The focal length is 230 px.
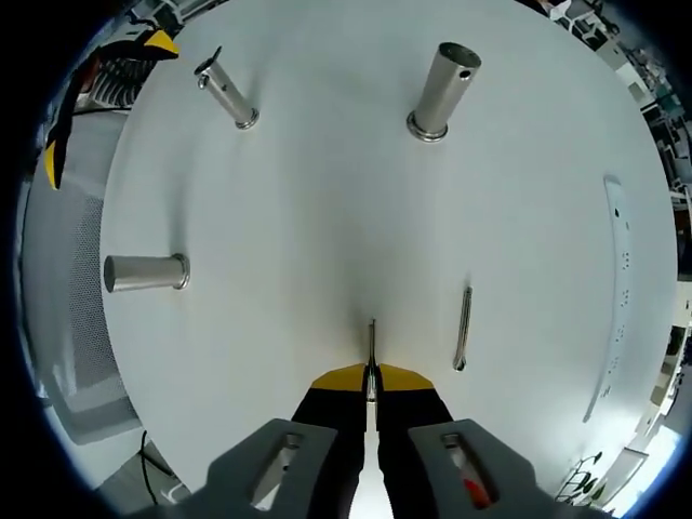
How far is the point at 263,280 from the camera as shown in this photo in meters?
0.127

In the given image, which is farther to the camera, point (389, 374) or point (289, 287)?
point (289, 287)

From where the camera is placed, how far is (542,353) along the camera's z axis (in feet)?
0.406

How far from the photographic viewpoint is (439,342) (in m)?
0.125

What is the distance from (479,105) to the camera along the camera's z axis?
0.404ft

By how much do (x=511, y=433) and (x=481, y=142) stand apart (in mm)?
235

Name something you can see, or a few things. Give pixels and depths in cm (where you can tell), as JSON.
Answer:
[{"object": "cotter pin", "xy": [370, 350], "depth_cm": 12.5}, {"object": "bare pins", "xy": [146, 271]}]

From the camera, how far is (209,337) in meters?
0.127

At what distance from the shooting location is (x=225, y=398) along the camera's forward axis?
128mm

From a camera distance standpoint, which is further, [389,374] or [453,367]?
[453,367]

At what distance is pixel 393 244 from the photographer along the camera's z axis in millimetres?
125

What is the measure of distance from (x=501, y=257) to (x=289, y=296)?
0.428 feet

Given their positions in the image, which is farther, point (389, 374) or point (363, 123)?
point (363, 123)

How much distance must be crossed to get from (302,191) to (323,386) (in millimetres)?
103

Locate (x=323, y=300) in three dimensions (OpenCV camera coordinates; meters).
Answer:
(-0.020, 0.020, 0.126)

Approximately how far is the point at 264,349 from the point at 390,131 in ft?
0.515

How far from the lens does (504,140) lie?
12.3 centimetres

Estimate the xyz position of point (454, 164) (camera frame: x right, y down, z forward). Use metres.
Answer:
(0.058, -0.062, 0.124)
